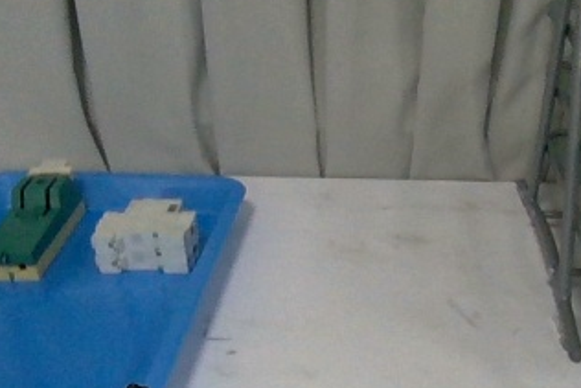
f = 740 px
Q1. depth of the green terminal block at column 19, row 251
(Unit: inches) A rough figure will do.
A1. 23 inches

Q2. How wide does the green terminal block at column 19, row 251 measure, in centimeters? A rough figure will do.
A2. 5 centimeters

